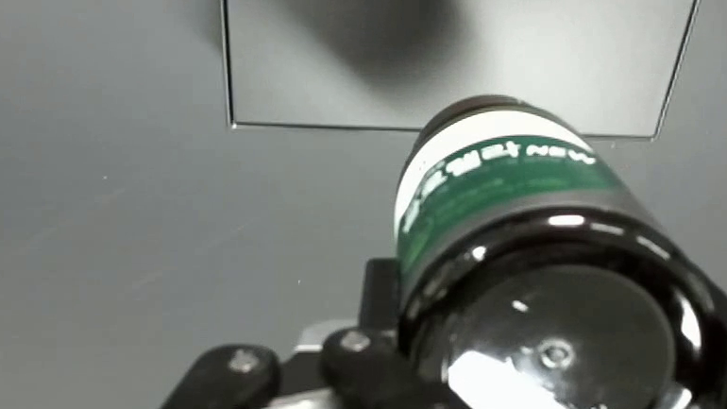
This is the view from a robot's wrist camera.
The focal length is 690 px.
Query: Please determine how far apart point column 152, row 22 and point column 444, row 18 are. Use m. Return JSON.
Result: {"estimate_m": 0.160}
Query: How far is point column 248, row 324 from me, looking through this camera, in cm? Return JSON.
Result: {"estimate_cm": 46.4}
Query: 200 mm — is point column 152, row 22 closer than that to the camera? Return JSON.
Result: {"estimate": false}
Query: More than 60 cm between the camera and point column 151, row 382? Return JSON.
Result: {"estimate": false}
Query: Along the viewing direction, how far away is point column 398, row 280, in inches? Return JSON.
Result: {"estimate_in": 5.8}
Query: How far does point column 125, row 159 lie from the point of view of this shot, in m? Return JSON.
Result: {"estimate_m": 0.399}
